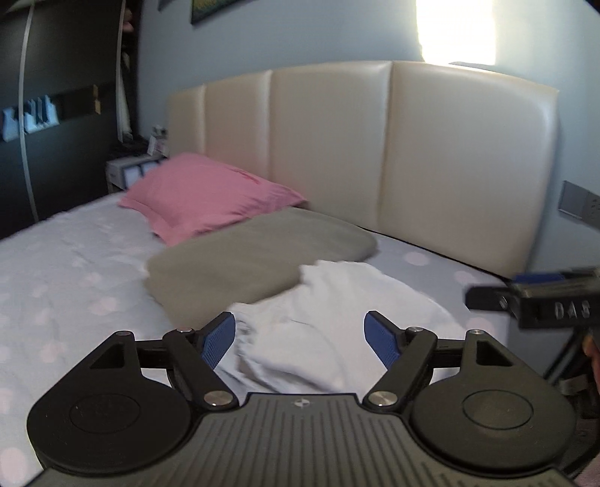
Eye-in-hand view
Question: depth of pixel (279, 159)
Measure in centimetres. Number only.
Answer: 99.1

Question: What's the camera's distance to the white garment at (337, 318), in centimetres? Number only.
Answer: 34.7

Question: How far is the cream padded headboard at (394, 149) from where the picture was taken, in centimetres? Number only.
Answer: 71.4

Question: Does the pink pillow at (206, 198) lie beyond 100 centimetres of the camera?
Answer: no

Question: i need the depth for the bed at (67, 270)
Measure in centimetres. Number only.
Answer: 61.1

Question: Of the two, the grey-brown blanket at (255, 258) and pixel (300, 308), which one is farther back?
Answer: grey-brown blanket at (255, 258)

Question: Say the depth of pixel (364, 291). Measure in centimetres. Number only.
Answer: 40.0

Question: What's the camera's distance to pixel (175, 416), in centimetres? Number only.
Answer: 5.0

